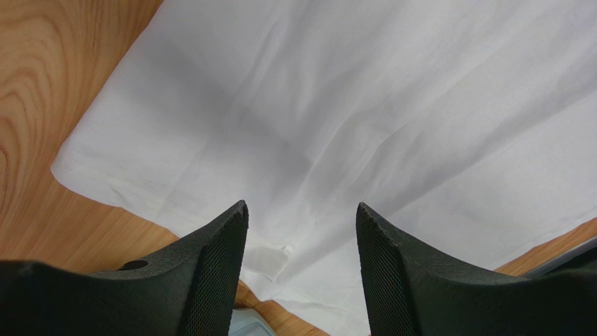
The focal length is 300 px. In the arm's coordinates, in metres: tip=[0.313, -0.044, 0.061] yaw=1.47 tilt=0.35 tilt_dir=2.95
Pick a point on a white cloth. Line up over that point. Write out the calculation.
White cloth: pixel (305, 108)
Going straight down, the gripper lands at: (299, 158)
Gap right in the picture ≈ 0.004 m
Gap up in the picture ≈ 0.034 m
Picture right, in the arm's axes = (cos(yaw), sin(yaw)) = (cos(1.47), sin(1.47)) = (0.101, 0.995)
Picture up, in the arm's axes = (-sin(yaw), cos(yaw)) = (-0.995, 0.101)
Move = gap right · picture right + gap up · picture up = 0.004 · (0.101, 0.995) + 0.034 · (-0.995, 0.101) = (-0.033, 0.007) m
Goal = tip + move = (0.313, -0.044) + (-0.033, 0.007) = (0.280, -0.037) m
Distance to move = √((-0.033)² + 0.007²) = 0.034 m
Lined up already (within 0.02 m)? 0.034 ≥ 0.02, so no
